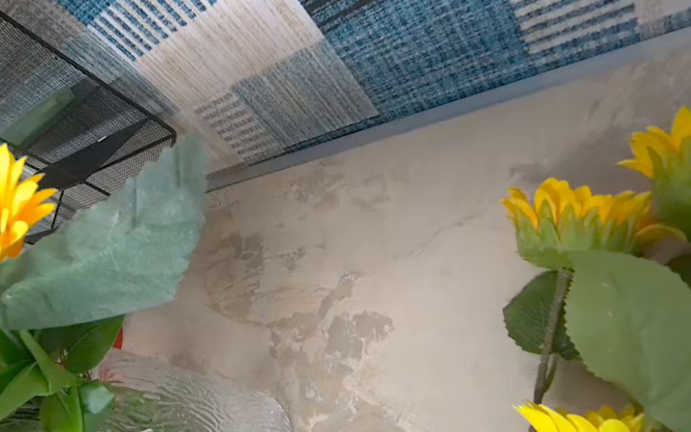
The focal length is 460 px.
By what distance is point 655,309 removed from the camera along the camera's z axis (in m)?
0.261

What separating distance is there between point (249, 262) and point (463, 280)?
23.8 centimetres

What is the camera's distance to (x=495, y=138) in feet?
1.441

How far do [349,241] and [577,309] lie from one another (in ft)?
0.716

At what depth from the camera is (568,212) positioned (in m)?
0.318

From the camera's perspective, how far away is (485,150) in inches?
17.25

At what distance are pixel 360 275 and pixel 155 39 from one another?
0.313 metres

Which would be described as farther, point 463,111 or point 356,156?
point 356,156

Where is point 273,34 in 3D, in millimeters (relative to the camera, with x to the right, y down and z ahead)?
(-73, -165, 455)

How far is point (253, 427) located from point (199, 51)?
13.92 inches

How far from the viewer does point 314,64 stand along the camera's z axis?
0.482 m

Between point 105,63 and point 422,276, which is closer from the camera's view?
point 422,276

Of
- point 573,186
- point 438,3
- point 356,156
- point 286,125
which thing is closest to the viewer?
point 573,186

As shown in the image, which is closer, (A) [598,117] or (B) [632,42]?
(A) [598,117]

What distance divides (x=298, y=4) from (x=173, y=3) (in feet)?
0.401

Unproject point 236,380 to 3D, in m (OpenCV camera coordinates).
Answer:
(-0.112, 0.158, 0.457)

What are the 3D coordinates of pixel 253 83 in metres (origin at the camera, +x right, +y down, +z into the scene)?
(-0.104, -0.138, 0.509)

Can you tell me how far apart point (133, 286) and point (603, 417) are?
24.6 centimetres

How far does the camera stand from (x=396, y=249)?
0.436 m

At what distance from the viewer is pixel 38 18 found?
44.2 cm

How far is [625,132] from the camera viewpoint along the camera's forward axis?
0.389 metres

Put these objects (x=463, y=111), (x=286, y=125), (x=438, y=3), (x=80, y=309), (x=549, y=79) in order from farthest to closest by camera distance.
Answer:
1. (x=286, y=125)
2. (x=463, y=111)
3. (x=549, y=79)
4. (x=438, y=3)
5. (x=80, y=309)

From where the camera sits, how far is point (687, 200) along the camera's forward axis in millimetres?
297
